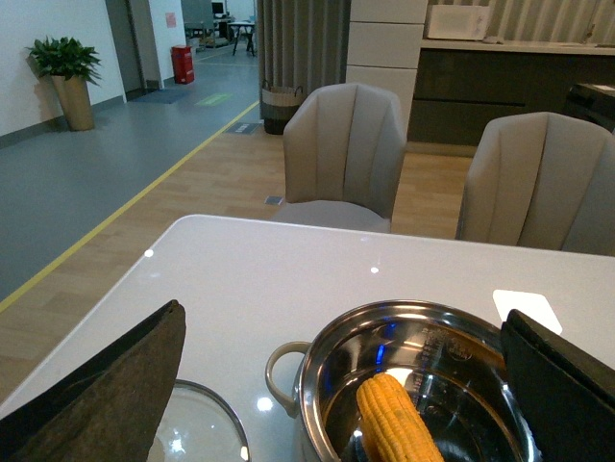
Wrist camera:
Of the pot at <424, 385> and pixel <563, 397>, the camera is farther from the pot at <424, 385>.
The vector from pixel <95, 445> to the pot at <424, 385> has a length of 410 mm.
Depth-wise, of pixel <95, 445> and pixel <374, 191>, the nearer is pixel <95, 445>.
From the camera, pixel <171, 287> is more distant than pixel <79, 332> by 105 mm.
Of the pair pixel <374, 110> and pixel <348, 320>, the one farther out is pixel <374, 110>.
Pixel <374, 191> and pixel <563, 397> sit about 1384 mm from each other.
